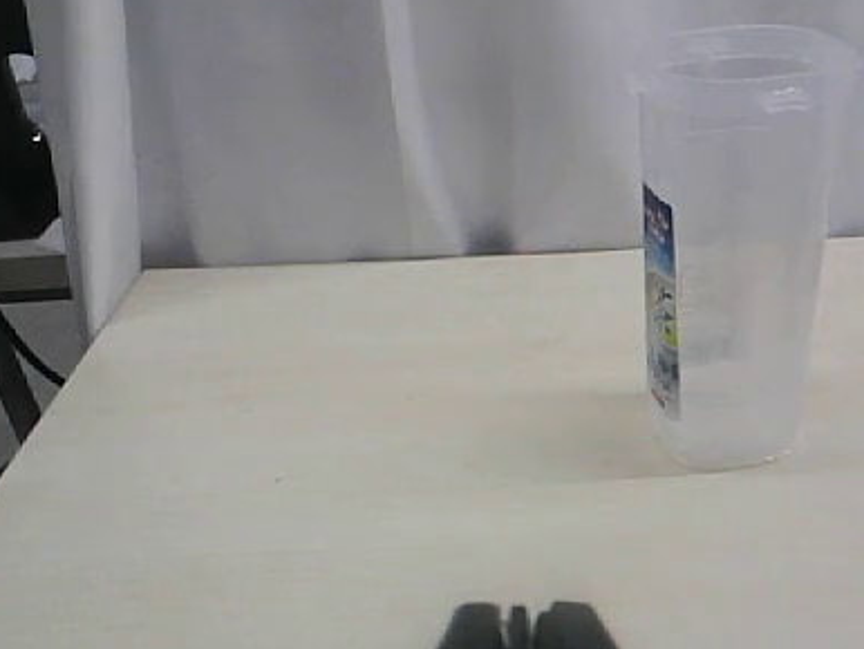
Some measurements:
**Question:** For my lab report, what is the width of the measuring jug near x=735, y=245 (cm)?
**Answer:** Around 7.2 centimetres

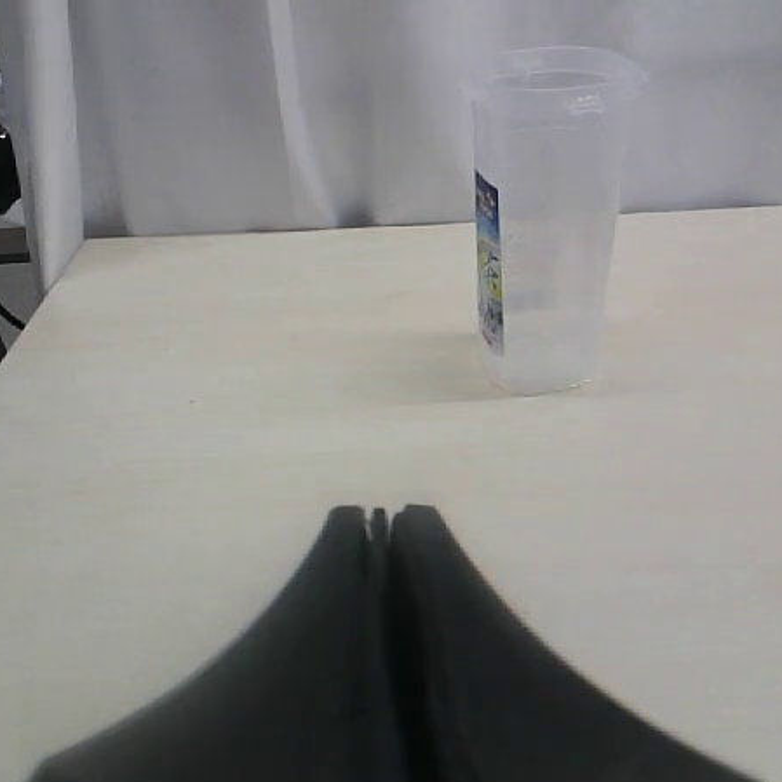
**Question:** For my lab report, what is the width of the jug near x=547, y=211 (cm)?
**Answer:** Around 7.2 centimetres

